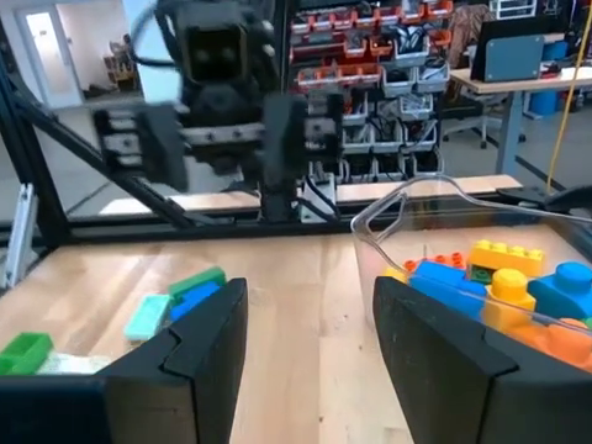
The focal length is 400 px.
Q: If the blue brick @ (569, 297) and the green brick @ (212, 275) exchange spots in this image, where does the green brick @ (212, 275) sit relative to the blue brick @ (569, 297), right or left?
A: right
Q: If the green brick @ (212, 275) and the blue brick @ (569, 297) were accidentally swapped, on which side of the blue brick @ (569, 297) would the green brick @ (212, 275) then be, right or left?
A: right
